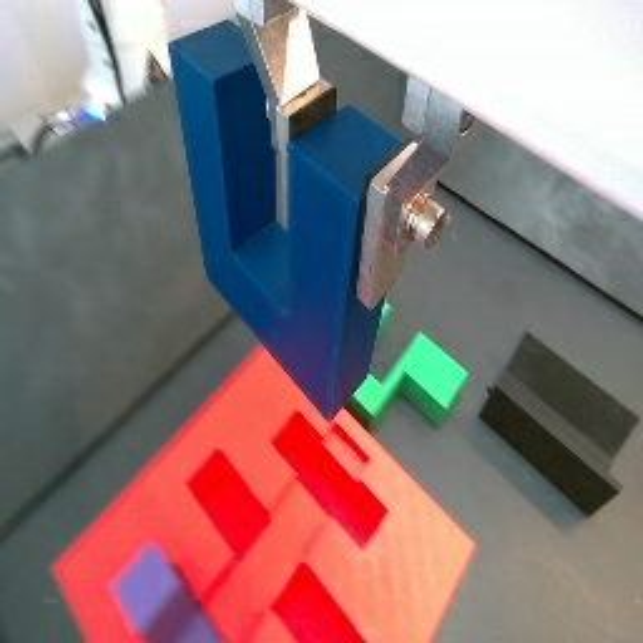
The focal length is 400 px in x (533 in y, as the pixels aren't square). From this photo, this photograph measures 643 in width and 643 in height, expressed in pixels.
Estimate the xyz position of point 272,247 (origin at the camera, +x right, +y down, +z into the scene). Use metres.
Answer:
(-0.022, -0.030, 0.207)

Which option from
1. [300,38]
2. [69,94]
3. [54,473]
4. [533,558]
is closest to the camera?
[300,38]

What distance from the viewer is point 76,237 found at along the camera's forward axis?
0.382 meters

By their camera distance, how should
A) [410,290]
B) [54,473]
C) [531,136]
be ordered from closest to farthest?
[531,136] < [54,473] < [410,290]

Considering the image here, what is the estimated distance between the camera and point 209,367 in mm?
447

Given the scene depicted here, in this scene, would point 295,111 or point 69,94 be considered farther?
point 69,94

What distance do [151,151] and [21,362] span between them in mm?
202

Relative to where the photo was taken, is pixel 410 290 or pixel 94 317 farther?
pixel 410 290

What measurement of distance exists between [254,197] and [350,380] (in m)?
0.083

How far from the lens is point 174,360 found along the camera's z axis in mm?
440

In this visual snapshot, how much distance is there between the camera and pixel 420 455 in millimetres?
399

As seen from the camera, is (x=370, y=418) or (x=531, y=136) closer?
(x=531, y=136)

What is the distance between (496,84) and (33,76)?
875 millimetres

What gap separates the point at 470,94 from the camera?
0.238 ft

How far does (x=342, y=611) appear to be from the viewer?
30.8cm

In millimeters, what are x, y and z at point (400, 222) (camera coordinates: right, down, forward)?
(25, -22, 115)

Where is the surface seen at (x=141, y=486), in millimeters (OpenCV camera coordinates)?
(-142, 100, 324)

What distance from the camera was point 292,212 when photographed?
0.141m

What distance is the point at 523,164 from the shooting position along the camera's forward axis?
1.808 feet

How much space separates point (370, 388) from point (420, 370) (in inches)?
2.25

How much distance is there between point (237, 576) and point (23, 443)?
22.5 cm

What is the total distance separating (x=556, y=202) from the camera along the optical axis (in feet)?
1.739

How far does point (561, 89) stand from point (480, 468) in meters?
0.381
